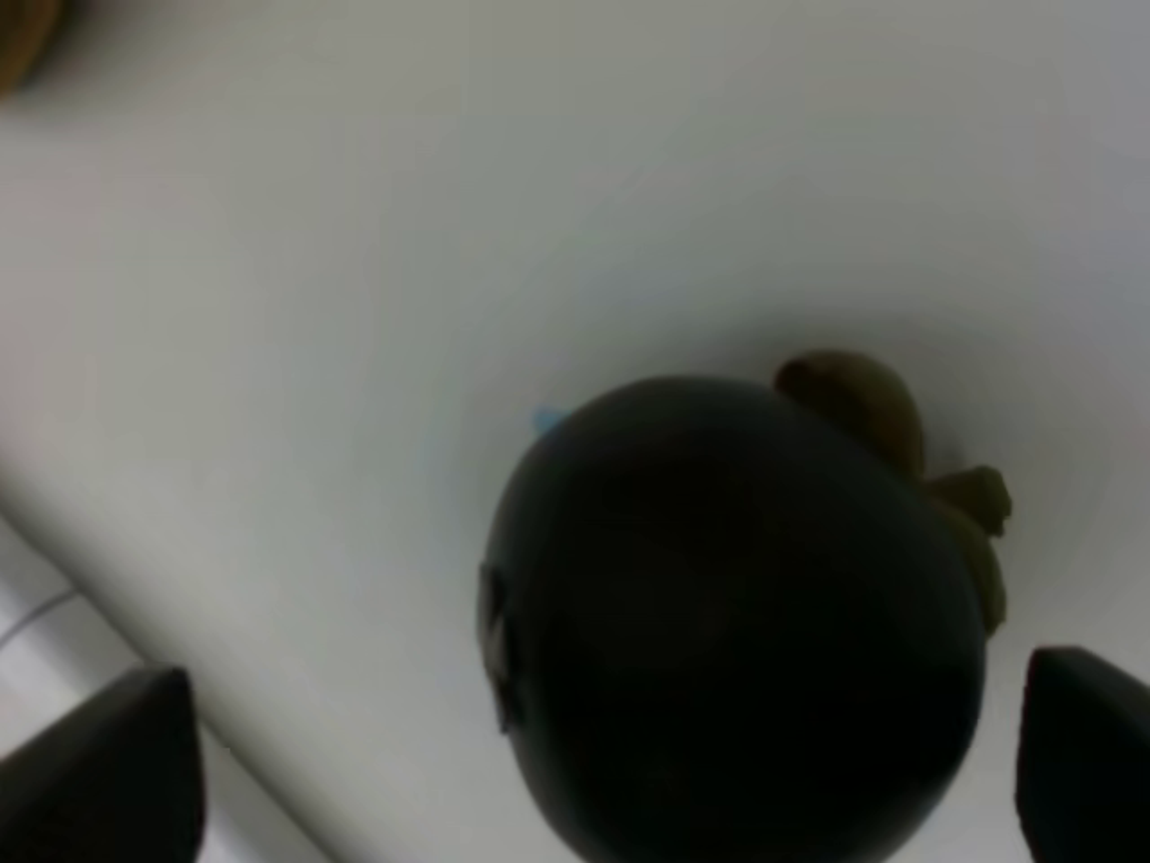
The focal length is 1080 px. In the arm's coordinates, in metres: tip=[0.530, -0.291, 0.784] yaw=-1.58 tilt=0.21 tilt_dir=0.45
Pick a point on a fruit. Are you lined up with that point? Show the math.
Fruit: at (737, 667)
Spot straight below the gripper: (616, 717)
Error right in the image ≈ 0.013 m
Error up in the image ≈ 0.009 m
Image right, in the arm's axes = (cos(yaw), sin(yaw)) = (cos(-1.58), sin(-1.58)) = (-0.009, -1.000)
Image up, in the arm's axes = (-sin(yaw), cos(yaw)) = (1.000, -0.009)
Move = error right × image right + error up × image up = 0.013 × (-0.009, -1.000) + 0.009 × (1.000, -0.009) = (0.009, -0.013) m
Target = tip + move = (0.530, -0.291) + (0.009, -0.013) = (0.539, -0.304) m
Distance to move = √(0.009² + (-0.013)²) = 0.016 m
Lined up (within 0.02 m)? 0.016 < 0.02, so yes
